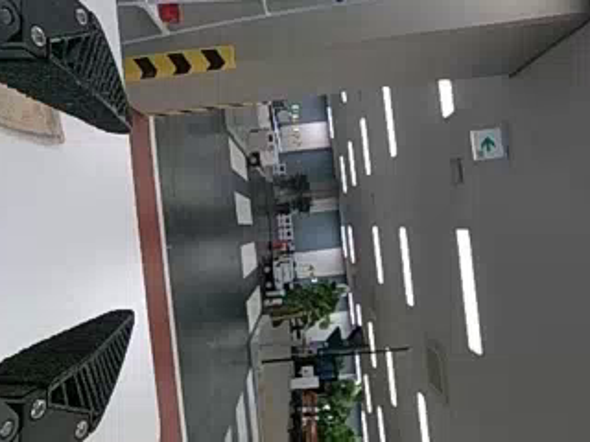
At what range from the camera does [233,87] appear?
2539 mm

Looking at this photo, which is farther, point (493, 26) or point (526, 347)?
point (526, 347)

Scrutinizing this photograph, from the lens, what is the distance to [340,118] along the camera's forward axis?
356.88 inches

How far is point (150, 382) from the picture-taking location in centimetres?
61.9

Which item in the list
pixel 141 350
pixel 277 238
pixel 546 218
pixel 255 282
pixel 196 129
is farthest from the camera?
pixel 277 238

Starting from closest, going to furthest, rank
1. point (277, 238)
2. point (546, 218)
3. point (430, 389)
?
1. point (546, 218)
2. point (430, 389)
3. point (277, 238)

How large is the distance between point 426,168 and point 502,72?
88.86 inches

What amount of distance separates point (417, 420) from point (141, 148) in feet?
20.682

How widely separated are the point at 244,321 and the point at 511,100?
15.513ft

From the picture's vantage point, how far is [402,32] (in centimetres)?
210.7

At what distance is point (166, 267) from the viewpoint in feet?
10.148

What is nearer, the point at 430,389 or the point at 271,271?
the point at 430,389

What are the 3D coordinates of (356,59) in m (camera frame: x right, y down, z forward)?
(0.361, -0.947, 2.347)

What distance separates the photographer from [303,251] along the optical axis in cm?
994.5

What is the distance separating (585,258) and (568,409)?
1.099 m

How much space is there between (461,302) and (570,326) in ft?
5.909

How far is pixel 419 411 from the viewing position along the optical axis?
20.963 ft

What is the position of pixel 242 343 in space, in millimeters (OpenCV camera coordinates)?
(-777, 1803, 5874)

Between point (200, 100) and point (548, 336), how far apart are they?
2925 millimetres

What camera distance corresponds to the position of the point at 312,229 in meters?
9.904

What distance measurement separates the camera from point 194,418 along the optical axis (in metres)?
3.341

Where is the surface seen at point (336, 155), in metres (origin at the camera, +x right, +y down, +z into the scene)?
(0.995, -1.585, 9.721)

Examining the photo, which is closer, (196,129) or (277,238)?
(196,129)
